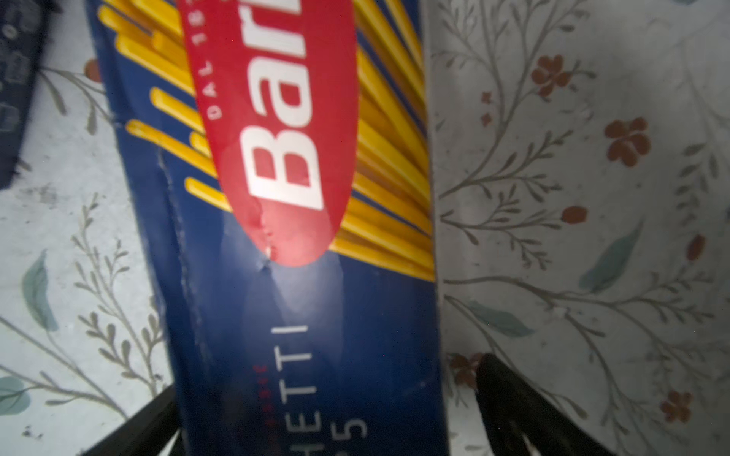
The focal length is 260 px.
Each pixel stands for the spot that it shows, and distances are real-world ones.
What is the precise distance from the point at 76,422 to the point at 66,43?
5.14 inches

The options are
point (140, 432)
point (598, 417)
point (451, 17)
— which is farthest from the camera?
point (598, 417)

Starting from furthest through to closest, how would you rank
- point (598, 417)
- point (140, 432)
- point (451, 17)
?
1. point (598, 417)
2. point (451, 17)
3. point (140, 432)

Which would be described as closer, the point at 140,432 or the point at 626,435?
the point at 140,432

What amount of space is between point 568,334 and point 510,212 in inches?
2.05

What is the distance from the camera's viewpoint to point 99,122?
8.6cm

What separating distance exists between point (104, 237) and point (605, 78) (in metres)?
0.182

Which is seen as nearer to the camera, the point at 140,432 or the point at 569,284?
the point at 140,432

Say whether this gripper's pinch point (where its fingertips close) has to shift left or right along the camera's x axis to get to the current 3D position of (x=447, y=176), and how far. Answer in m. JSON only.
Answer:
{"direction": "right", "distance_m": 0.035}

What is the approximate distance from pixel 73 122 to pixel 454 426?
0.175m

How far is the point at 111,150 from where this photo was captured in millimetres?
87

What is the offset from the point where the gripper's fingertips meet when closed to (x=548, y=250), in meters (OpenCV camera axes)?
(0.074, -0.040, 0.000)

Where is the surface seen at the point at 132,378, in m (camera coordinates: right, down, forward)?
(-0.084, 0.056, 0.098)

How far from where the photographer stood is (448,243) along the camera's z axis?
3.68 inches

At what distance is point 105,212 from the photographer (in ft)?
0.295

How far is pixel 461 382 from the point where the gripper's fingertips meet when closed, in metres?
0.046

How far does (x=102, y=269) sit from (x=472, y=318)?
137mm

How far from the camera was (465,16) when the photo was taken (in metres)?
0.084

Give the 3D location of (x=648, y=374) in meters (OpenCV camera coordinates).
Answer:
(0.118, 0.057, 0.102)

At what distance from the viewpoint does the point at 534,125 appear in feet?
0.290

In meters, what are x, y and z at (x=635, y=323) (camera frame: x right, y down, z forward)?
(0.110, 0.037, 0.099)

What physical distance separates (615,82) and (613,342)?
9.0cm

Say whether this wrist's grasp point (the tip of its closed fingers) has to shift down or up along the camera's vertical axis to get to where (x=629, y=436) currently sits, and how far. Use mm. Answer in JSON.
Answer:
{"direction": "down", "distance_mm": 32}

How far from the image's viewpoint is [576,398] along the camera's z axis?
10.3 cm

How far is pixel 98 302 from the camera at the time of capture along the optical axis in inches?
3.70

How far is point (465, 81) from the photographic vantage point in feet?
0.283

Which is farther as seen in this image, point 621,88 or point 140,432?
point 621,88
